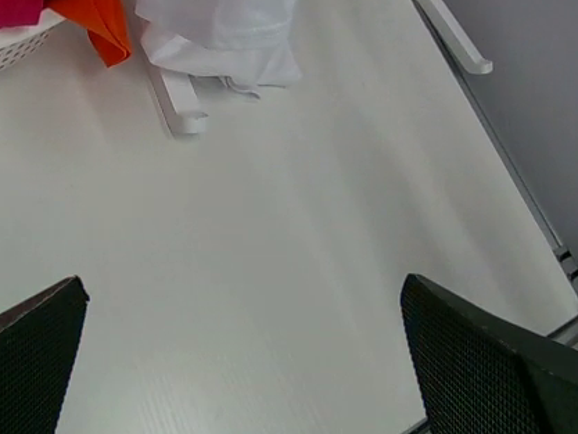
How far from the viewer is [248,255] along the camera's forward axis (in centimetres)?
47.9

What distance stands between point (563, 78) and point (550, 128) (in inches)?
2.92

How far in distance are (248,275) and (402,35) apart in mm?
498

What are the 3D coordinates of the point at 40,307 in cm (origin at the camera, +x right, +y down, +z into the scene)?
(-5.4, 2.0, 11.4)

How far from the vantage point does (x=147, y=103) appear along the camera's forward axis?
1.598 feet

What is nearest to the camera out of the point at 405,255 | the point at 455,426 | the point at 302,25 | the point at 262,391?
the point at 455,426

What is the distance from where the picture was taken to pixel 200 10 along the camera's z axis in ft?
1.090

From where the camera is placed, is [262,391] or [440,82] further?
[440,82]

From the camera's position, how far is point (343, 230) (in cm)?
56.0

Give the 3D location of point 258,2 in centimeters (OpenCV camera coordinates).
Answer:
(-1.8, -12.4, 31.3)

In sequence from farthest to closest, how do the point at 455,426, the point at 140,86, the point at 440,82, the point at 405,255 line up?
1. the point at 440,82
2. the point at 405,255
3. the point at 140,86
4. the point at 455,426

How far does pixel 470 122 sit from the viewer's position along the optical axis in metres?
0.801

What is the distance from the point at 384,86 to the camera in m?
0.717

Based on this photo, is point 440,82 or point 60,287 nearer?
point 60,287

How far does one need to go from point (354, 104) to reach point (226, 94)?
0.599 feet

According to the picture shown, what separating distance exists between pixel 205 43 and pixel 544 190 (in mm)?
709

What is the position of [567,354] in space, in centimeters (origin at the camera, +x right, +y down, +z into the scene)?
(4.7, 2.3, 9.5)

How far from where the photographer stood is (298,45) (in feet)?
2.136

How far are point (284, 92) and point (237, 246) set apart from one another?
209mm

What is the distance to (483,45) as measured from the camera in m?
0.907

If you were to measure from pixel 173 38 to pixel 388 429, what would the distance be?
1.295 feet

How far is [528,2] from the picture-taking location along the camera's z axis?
2.781ft

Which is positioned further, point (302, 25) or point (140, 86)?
point (302, 25)
